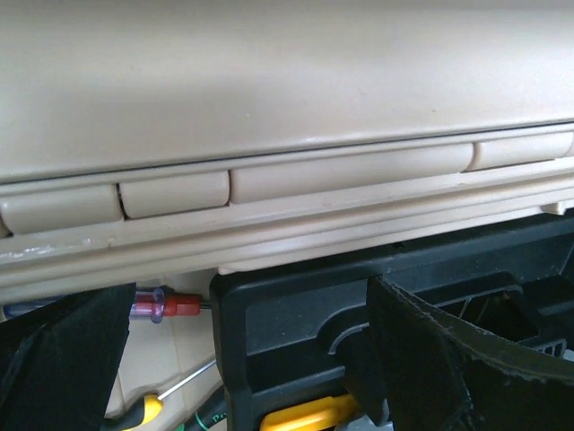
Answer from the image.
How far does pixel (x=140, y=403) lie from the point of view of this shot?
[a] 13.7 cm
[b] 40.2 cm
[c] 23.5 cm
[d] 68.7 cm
c
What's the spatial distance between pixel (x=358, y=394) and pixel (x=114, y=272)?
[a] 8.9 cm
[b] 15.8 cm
b
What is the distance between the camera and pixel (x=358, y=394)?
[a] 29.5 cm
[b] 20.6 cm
b
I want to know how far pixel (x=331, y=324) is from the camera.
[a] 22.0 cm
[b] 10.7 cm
a
